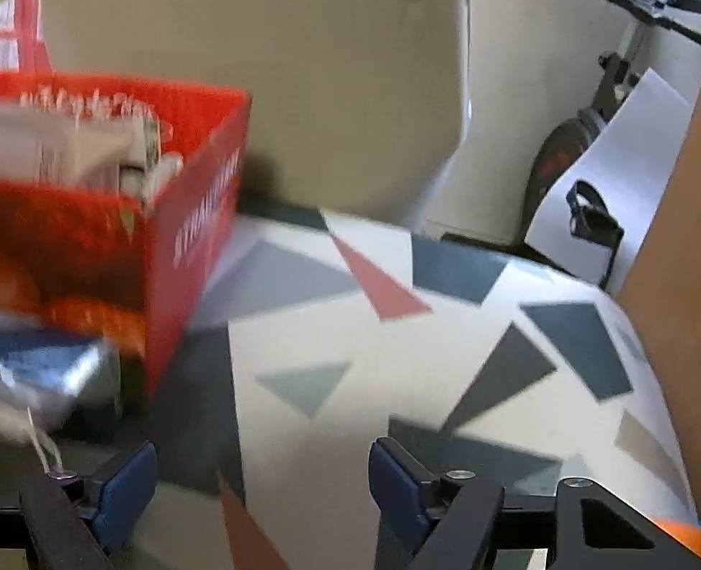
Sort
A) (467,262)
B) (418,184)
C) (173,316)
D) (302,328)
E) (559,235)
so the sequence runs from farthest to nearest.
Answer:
(559,235)
(418,184)
(467,262)
(302,328)
(173,316)

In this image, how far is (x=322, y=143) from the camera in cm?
51.6

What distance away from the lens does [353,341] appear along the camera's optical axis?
0.379 metres

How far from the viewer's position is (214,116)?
41.2cm

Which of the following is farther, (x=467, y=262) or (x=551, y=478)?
(x=467, y=262)

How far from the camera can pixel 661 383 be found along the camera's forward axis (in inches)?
17.95

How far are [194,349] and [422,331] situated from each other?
171 millimetres

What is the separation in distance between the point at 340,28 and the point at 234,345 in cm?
27.8

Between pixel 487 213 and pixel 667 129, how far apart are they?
0.819m

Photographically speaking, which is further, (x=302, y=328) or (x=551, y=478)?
(x=302, y=328)

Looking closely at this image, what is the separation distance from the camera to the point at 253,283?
0.413m

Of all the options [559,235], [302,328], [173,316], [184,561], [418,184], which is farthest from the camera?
[559,235]

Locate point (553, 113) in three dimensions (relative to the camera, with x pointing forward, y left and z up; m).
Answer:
(1.618, -0.678, 0.559)

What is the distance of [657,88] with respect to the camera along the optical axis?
1.052 m

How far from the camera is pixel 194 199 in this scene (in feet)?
0.966

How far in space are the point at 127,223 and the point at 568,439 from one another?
0.303 metres

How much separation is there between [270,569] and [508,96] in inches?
65.42

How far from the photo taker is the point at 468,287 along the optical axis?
482 mm

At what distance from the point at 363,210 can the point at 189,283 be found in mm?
293

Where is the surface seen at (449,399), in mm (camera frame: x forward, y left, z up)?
(348, -67, -74)

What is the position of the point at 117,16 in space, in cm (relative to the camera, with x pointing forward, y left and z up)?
(42.7, 20.7, 25.8)

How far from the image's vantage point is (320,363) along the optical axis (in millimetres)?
350

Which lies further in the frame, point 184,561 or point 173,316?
point 173,316
